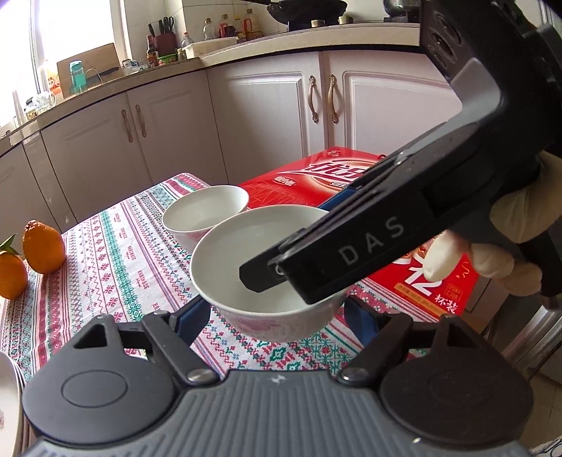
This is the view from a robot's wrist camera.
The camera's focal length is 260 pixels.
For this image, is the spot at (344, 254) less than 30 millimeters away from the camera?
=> no
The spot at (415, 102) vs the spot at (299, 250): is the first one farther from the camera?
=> yes
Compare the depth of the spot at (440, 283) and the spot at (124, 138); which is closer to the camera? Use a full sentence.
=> Comparing the spot at (440, 283) and the spot at (124, 138), the smaller distance from the camera belongs to the spot at (440, 283).
